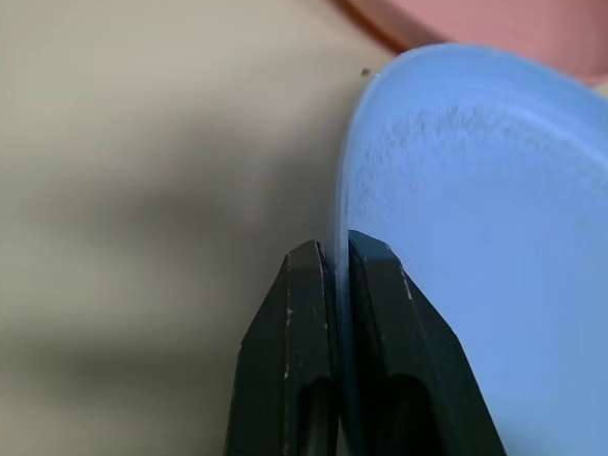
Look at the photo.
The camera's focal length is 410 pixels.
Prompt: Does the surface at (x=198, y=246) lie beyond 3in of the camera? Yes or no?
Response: Yes

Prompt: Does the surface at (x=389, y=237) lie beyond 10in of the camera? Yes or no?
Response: No

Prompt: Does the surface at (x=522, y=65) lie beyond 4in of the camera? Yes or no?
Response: Yes

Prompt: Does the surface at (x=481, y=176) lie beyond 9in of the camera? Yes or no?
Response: No

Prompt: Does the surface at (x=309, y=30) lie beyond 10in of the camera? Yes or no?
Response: No

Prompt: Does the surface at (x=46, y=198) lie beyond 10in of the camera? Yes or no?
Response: No

